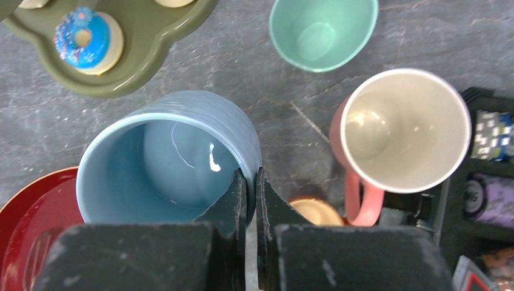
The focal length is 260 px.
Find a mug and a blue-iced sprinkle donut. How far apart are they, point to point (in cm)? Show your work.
Mug: pixel (400, 127), depth ≈ 23.6 cm
Blue-iced sprinkle donut: pixel (82, 20), depth ≈ 27.1 cm
Offset across the image ≈ 33.2 cm
Depth offset = 27.1 − 23.6 = 3.5 cm
Straight-line distance = √(offset across the image² + depth offset²) = √(33.2² + 3.5²) = 33.4 cm
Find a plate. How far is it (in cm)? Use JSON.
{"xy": [40, 211], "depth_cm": 31.4}
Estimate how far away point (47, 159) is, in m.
0.32
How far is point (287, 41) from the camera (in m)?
0.26
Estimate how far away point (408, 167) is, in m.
0.20
